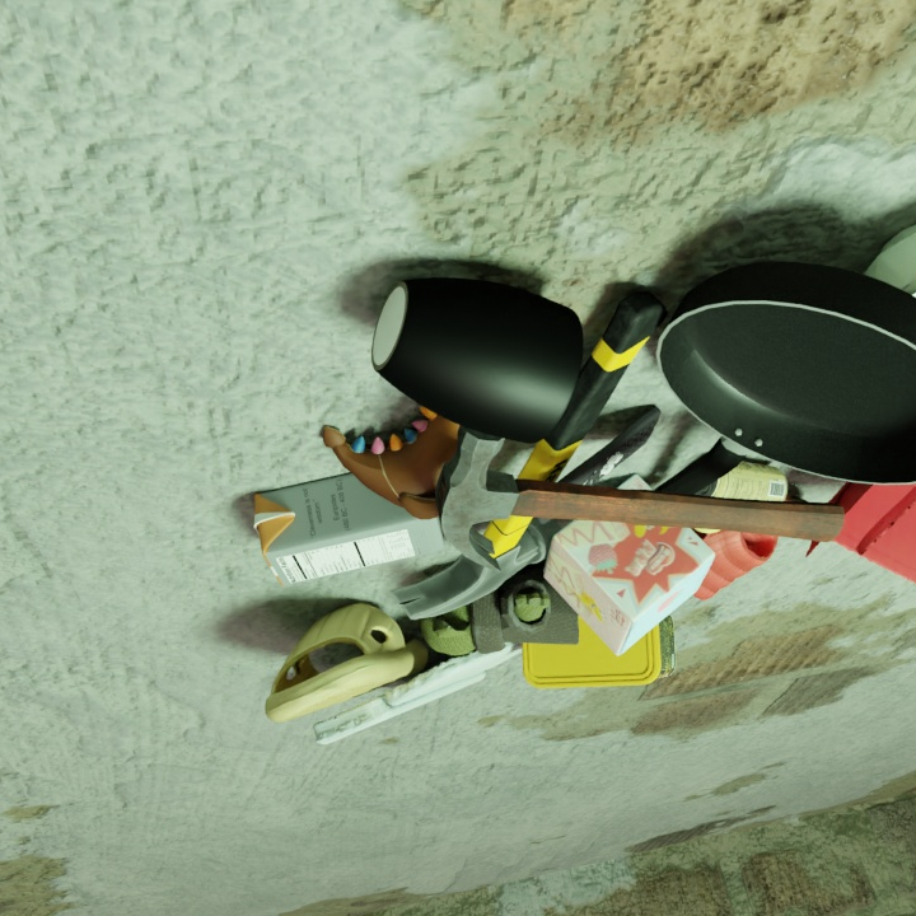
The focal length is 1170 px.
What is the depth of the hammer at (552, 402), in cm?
81.0
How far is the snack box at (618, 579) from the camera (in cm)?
93.5
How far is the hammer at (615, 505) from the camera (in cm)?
78.7
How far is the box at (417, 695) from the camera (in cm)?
114.7
